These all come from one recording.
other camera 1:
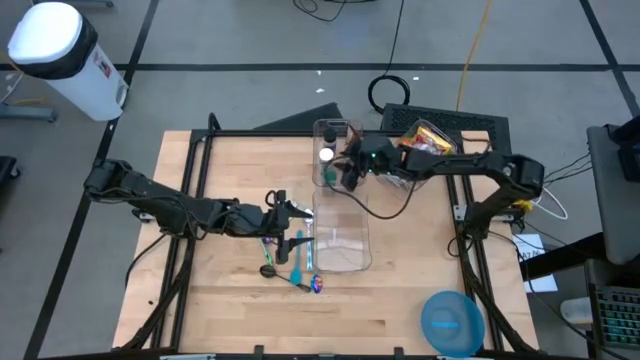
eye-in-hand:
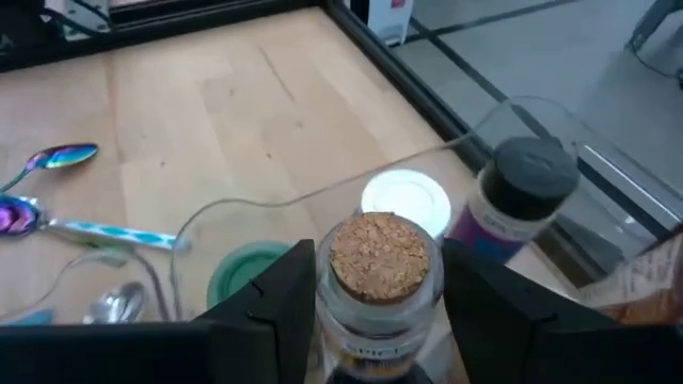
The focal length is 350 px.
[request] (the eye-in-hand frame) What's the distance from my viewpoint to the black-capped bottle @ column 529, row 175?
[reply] Roughly 17.9 cm.
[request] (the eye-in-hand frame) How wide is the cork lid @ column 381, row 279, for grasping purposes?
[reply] It's about 2.8 cm across.
